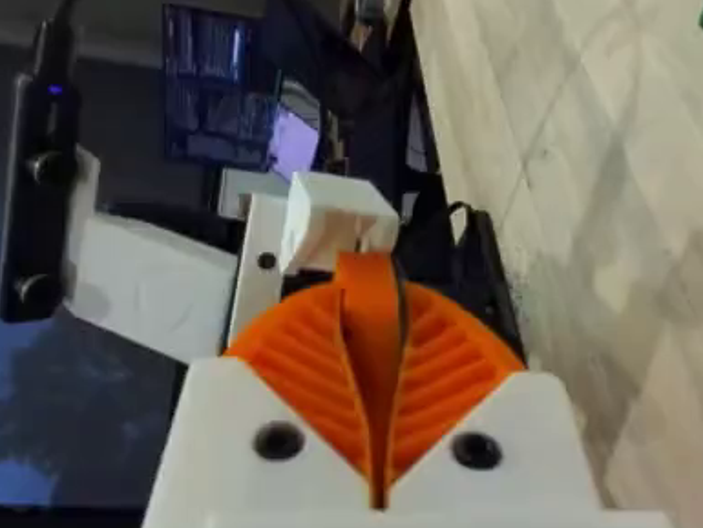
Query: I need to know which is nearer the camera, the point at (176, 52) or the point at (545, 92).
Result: the point at (545, 92)
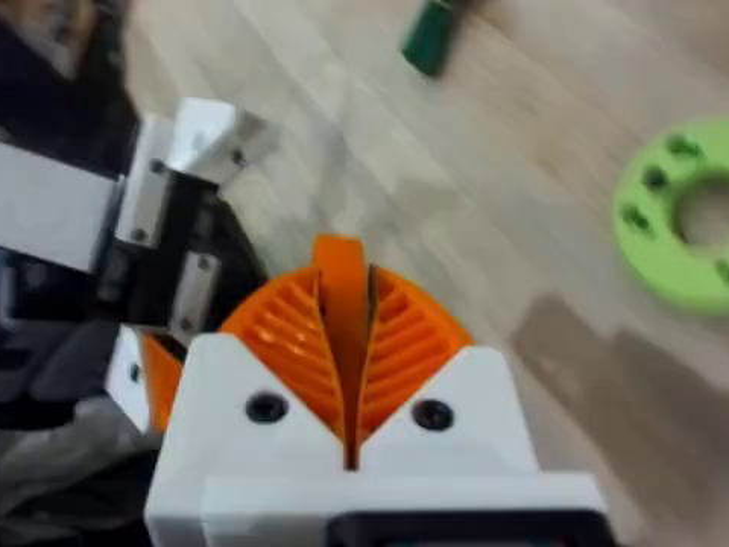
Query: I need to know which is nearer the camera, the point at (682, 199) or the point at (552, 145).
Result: the point at (682, 199)
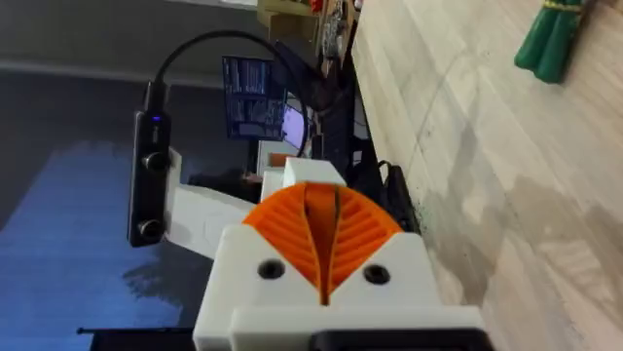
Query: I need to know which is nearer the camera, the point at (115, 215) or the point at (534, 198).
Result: the point at (534, 198)
